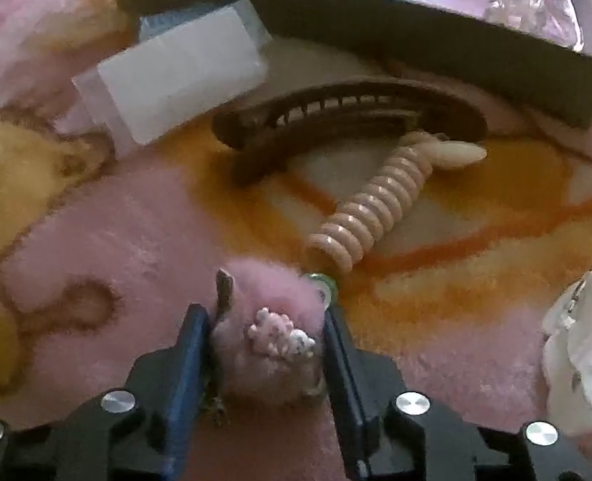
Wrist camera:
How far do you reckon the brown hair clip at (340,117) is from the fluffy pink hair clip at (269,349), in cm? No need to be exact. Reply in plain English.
The distance from the brown hair clip at (340,117) to the fluffy pink hair clip at (269,349) is 9 centimetres.

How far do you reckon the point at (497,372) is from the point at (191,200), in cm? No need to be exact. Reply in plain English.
The distance from the point at (497,372) to the point at (191,200) is 12 centimetres.

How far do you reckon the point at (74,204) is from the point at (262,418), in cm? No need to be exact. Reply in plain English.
The distance from the point at (74,204) to the point at (262,418) is 11 centimetres.

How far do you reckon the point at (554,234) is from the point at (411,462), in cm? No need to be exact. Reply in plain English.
The distance from the point at (554,234) to the point at (411,462) is 12 centimetres.

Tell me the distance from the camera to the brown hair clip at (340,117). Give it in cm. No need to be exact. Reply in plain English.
The brown hair clip at (340,117) lies at roughly 16 centimetres from the camera.

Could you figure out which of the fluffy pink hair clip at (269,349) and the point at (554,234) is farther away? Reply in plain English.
Of the fluffy pink hair clip at (269,349) and the point at (554,234), the more remote from the camera is the point at (554,234).

